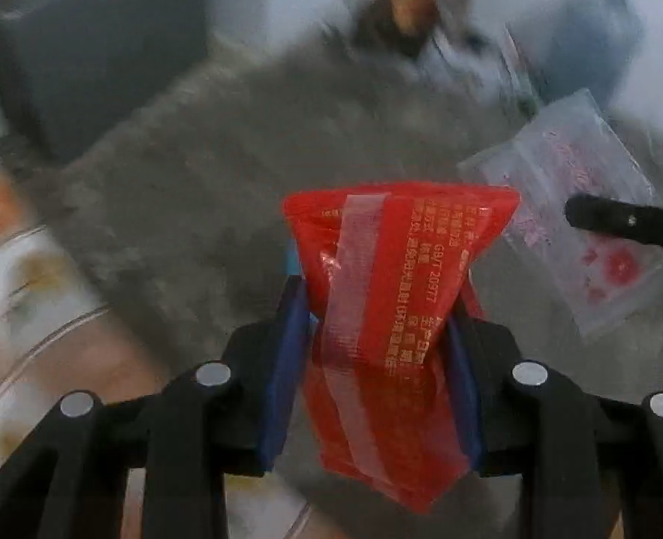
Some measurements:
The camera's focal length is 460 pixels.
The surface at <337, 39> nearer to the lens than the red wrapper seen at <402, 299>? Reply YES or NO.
NO
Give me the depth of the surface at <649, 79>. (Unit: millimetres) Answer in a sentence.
In this image, the depth of the surface at <649, 79> is roughly 1132 mm.
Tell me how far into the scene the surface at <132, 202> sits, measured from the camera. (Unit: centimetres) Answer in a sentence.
The camera is separated from the surface at <132, 202> by 92.9 cm.
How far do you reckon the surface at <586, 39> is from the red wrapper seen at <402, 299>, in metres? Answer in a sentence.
The direct distance between the surface at <586, 39> and the red wrapper seen at <402, 299> works out to 1.282 m.
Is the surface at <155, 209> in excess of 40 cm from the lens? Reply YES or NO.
YES
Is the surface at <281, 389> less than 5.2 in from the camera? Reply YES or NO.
YES
